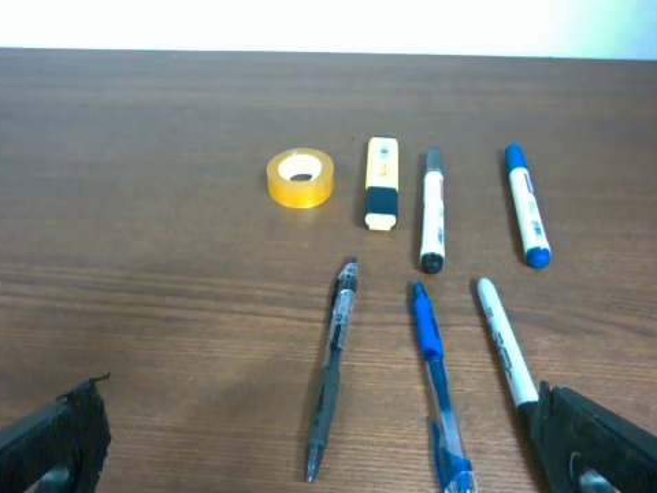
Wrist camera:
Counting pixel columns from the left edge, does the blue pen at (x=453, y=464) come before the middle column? No.
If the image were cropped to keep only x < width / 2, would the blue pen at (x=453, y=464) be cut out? Yes.
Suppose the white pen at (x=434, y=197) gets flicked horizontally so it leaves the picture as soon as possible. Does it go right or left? Right.
